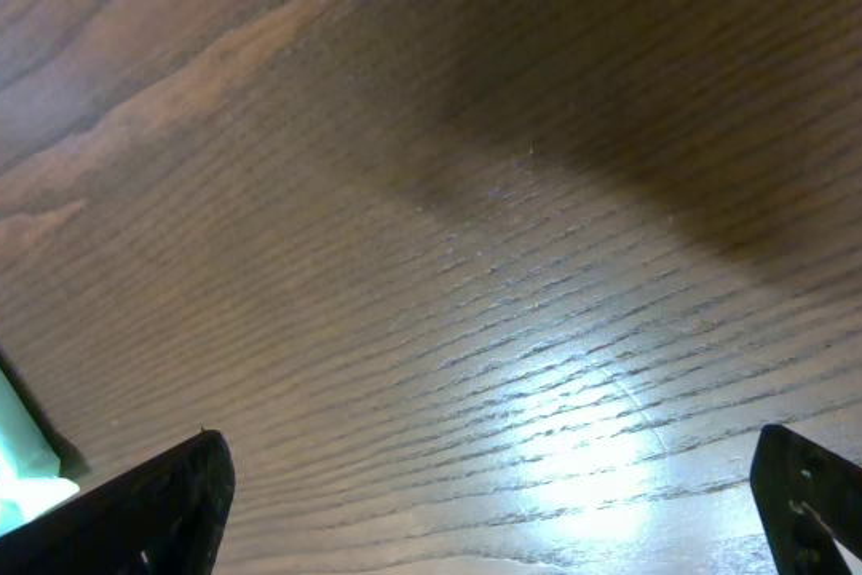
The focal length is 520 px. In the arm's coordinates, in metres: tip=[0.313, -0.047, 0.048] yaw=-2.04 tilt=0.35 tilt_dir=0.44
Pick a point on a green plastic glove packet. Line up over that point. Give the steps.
Green plastic glove packet: at (21, 487)
Spot straight below the gripper: (541, 360)
Gap right in the image: about -0.216 m
Gap up in the image: about -0.077 m
Image right, in the arm's axes = (cos(yaw), sin(yaw)) = (cos(-2.04), sin(-2.04)) = (-0.452, -0.892)
Image up, in the arm's axes = (-sin(yaw), cos(yaw)) = (0.892, -0.452)
Move = gap right * image right + gap up * image up = -0.216 * (-0.452, -0.892) + (-0.077) * (0.892, -0.452) = (0.029, 0.227) m
New position = tip + move = (0.313, -0.047) + (0.029, 0.227) = (0.342, 0.180) m
Distance to move = sqrt(0.029^2 + 0.227^2) = 0.229 m
Lined up already (within 0.02 m)? 0.229 >= 0.02, so no
